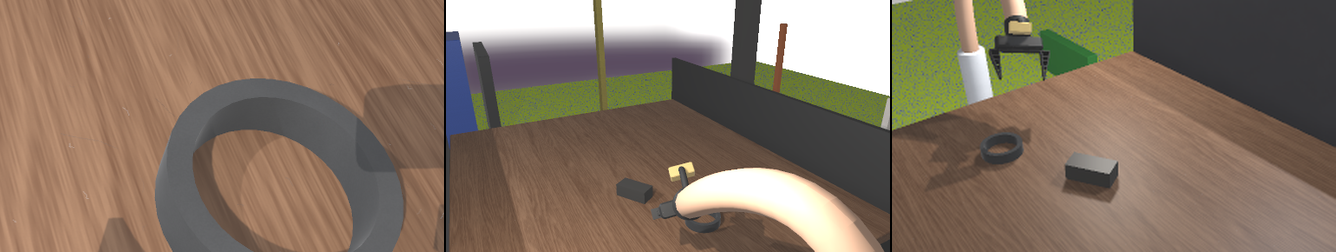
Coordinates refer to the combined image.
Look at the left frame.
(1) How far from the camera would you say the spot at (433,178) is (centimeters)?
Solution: 30.9 cm
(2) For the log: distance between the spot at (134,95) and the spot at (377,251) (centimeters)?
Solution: 12.2 cm
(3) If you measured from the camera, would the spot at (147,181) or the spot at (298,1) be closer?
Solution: the spot at (147,181)
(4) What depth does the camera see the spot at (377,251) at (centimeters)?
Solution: 24.8 cm
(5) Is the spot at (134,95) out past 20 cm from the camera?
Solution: yes
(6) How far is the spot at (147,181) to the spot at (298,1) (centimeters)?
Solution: 14.5 cm
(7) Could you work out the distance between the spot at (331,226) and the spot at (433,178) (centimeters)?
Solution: 6.2 cm
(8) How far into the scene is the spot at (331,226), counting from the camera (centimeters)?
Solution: 27.8 cm
